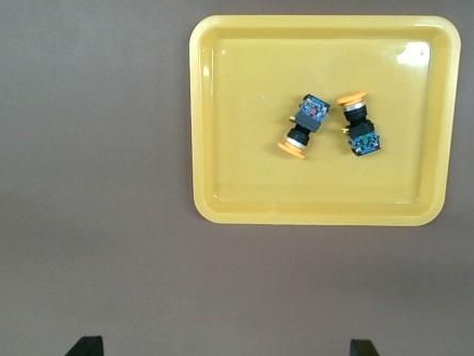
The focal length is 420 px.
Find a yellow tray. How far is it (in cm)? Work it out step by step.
Location: (253, 64)
Edge pixels: (192, 119), (452, 121)
Apparent span = √((452 − 192)² + (121 − 119)²) = 260 px
True span ≈ 33.2 cm
Depth = focal length × true span / apparent span = 420 × 33.2 / 260 = 53.6 cm
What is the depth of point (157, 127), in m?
0.571
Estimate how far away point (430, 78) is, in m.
0.541
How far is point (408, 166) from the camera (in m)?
0.570
